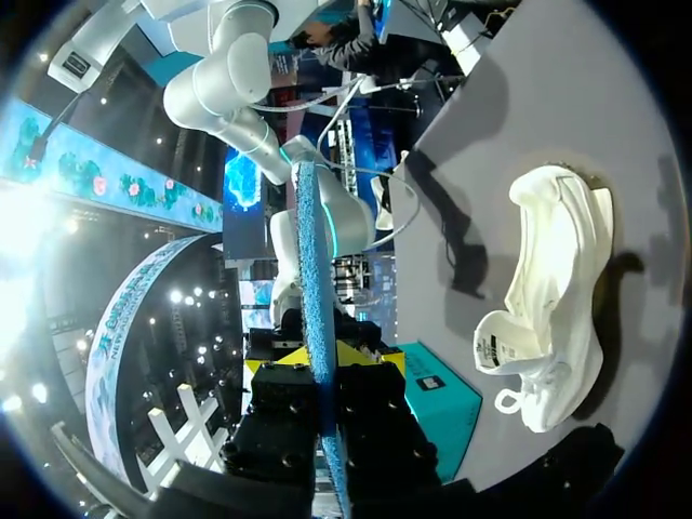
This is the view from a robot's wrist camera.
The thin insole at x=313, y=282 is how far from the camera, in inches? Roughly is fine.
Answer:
3 in
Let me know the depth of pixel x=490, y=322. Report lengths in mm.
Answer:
157 mm
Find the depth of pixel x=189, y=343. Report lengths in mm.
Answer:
4446 mm
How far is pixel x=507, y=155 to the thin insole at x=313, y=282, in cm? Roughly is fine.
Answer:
35 cm
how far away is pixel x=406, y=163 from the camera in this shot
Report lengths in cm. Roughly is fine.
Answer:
70 cm
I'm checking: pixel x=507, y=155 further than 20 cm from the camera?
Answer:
yes
